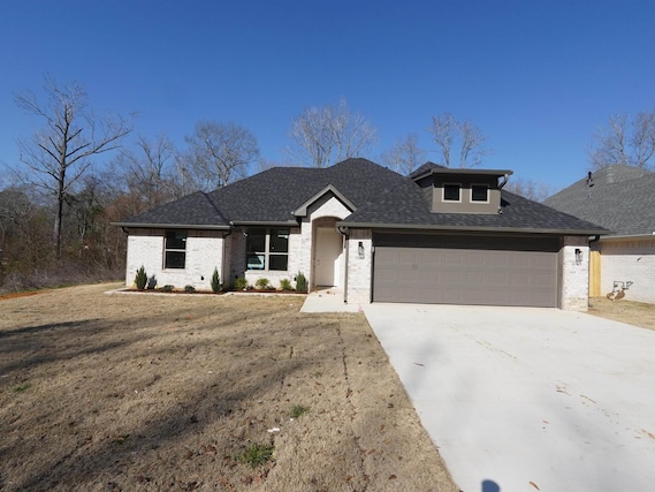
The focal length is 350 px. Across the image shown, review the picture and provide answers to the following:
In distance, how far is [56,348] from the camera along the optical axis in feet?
19.4

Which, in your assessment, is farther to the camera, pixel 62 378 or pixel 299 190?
pixel 299 190

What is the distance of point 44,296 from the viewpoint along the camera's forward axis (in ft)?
39.9

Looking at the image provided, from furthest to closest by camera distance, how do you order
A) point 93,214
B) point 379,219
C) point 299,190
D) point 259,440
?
point 93,214 > point 299,190 > point 379,219 > point 259,440

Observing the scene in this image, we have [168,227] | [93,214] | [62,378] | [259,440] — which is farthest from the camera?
[93,214]

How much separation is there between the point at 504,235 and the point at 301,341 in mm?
8075

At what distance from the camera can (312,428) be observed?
3.47 metres

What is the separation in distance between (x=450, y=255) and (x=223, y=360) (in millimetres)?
8311

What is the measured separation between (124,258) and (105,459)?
2080 centimetres

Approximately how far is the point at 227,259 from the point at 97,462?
11.2 m

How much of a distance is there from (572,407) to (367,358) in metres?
2.76

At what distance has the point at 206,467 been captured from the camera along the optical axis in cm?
280

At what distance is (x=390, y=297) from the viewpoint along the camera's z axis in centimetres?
1130

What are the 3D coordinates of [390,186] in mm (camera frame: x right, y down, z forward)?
(2888, -2736, 15894)

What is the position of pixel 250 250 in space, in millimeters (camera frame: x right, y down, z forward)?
(-3125, 182, 14112)

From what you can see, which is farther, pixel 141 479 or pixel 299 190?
pixel 299 190

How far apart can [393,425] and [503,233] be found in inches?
373

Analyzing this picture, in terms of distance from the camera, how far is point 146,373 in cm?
482

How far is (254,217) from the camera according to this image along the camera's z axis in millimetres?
14049

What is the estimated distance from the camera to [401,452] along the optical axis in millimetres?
3062

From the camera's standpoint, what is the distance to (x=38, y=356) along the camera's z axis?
546 cm

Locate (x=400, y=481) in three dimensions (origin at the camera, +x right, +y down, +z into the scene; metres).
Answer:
(0.56, 1.80, 2.67)

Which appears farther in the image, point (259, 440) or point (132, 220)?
point (132, 220)
